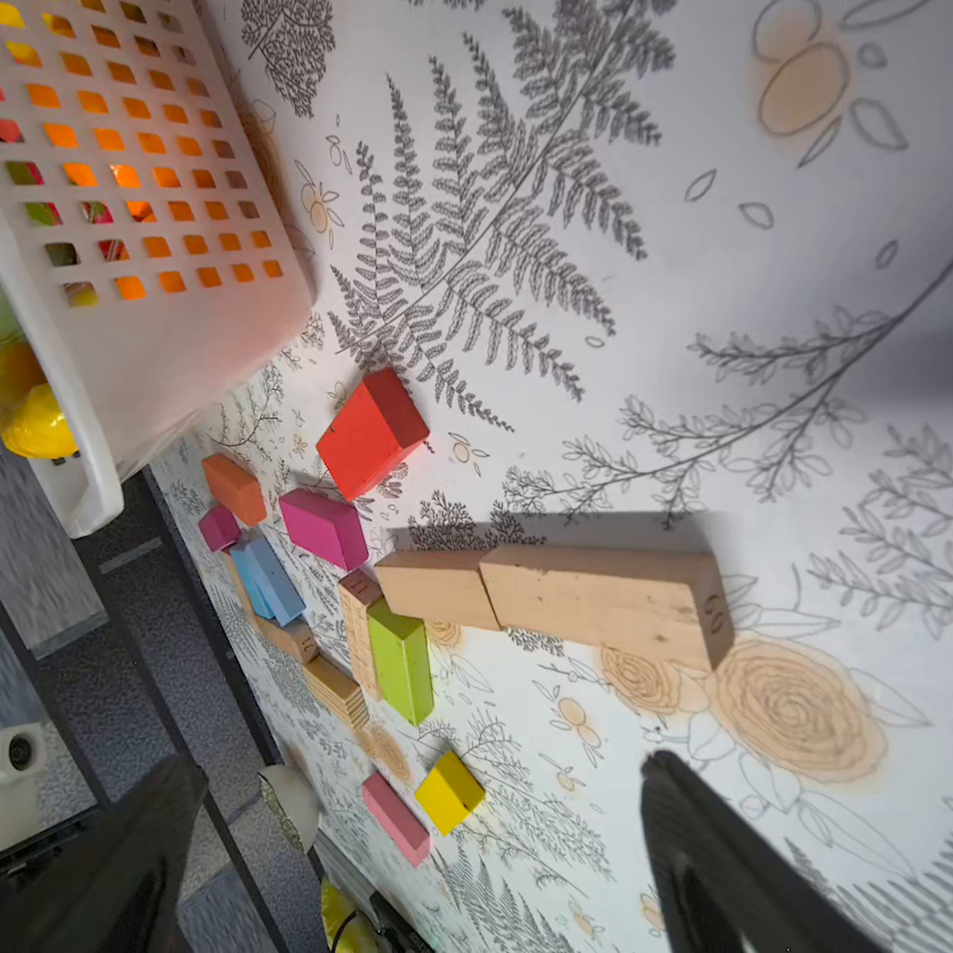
[request] Does the green block @ (400, 650) lie closer than 70 mm to the tips of the claw? True or false?
[reply] False
[request] How far laterally do the gripper fingers have to travel to be aligned with the red block @ (374, 434) (millimetres)?
[reply] 15 mm to the left
[request] Where is the red block @ (374, 434) vertically relative to where my hand is pointing, in the wrist camera image (millimetres)?
[reply] 11 mm up
[request] Tell me the gap between the fingertips and the plain tan block @ (644, 603). Give it in millimetres.
[reply] 79 mm
[request] Tell me the sideways distance I'd have to cover to line up with the magenta block @ (321, 521). Give it in millimetres.
[reply] 48 mm to the left
